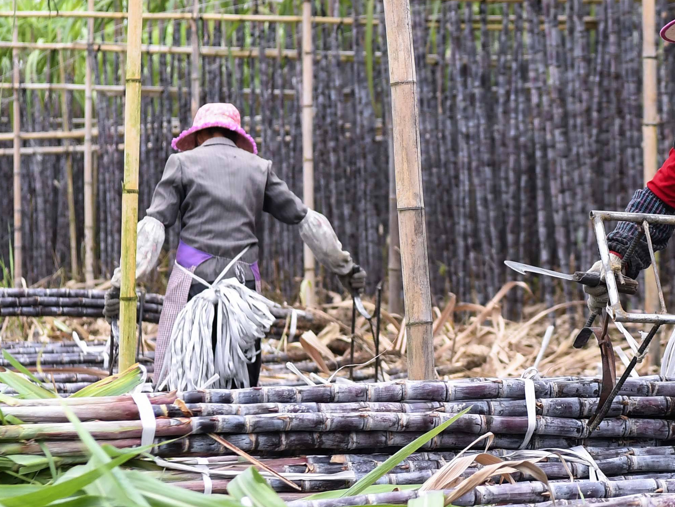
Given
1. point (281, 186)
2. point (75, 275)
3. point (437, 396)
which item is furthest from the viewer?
point (75, 275)

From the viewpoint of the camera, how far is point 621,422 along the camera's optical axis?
10.4 feet

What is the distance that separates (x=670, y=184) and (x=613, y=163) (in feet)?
9.30

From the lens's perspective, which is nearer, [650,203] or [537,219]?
[650,203]

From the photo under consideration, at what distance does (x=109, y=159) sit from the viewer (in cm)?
941

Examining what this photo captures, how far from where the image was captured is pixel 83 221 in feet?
35.6

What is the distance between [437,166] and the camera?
739cm

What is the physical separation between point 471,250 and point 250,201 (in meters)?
2.53

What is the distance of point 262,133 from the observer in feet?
28.4

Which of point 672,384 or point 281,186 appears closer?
point 672,384

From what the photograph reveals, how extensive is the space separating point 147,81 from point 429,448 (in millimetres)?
7419

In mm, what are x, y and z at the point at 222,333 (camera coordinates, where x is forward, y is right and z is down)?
(4169, -306, 213)

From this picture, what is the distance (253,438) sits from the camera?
279 cm

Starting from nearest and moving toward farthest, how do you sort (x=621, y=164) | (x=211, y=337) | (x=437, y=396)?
(x=437, y=396)
(x=211, y=337)
(x=621, y=164)

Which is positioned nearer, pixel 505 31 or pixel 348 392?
pixel 348 392

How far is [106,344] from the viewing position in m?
6.46

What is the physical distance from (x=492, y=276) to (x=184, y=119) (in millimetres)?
2981

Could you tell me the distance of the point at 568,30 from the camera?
6464 millimetres

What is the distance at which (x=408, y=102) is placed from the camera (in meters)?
3.63

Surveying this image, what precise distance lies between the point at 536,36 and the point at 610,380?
388 cm

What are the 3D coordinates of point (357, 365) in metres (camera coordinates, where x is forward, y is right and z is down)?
(6.03, 0.08, 0.44)

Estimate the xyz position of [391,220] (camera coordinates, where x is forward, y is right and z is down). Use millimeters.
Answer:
(7673, 271, -164)

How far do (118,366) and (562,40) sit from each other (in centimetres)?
280
